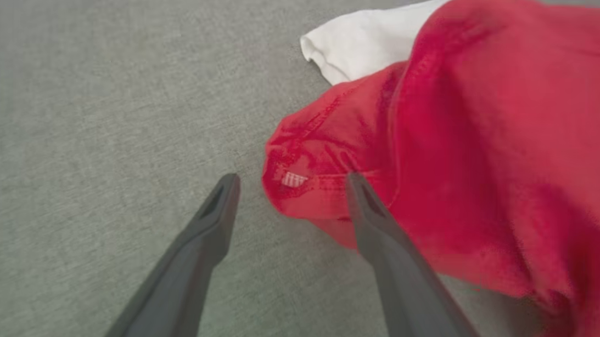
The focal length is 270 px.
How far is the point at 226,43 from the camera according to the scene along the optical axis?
162 mm

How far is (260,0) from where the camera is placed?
0.18 m

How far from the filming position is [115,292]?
0.388 feet

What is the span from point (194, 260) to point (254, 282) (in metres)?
0.06

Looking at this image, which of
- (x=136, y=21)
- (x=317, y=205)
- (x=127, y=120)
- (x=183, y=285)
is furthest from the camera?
(x=136, y=21)

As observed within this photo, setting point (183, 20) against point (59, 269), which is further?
point (183, 20)

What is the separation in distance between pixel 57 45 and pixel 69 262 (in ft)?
0.42

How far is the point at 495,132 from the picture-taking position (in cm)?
8.8

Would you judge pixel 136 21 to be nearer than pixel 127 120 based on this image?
No

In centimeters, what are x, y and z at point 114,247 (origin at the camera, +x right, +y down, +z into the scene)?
(-8.5, 3.7, 12.3)

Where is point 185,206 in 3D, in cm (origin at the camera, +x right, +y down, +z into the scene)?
(-5.6, 1.8, 13.1)

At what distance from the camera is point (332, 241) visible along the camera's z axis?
13.4 cm

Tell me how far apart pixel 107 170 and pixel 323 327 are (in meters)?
0.13

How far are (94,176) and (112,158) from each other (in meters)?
0.01

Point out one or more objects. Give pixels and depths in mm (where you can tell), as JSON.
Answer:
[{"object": "stitched hem", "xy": [337, 180]}, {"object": "small white tag", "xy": [294, 178], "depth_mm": 124}]

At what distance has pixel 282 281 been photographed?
0.13m

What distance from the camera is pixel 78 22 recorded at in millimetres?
162

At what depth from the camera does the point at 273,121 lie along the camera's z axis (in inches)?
5.83
